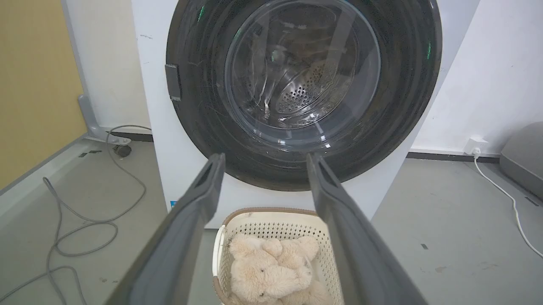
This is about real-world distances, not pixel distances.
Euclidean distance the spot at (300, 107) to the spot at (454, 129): 1.093 meters.
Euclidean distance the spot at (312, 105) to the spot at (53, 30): 0.977 meters.
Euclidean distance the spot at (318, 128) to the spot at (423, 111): 0.219 meters.
